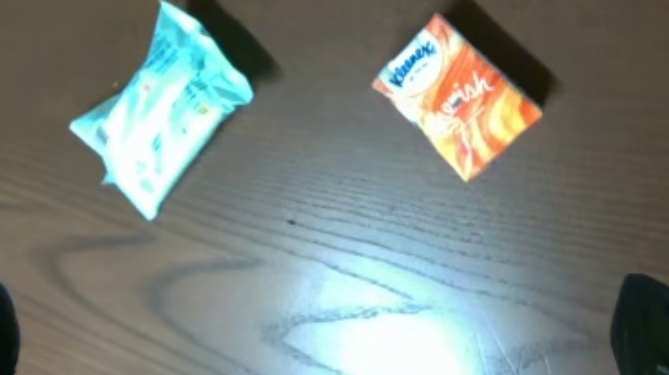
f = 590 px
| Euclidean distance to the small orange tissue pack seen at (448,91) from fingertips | 218 mm |
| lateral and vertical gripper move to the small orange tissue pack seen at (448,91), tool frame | Right: 71 mm / down: 39 mm |
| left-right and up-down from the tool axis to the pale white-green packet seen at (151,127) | Left: 97 mm / down: 88 mm |
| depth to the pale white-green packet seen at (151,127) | 368 mm |
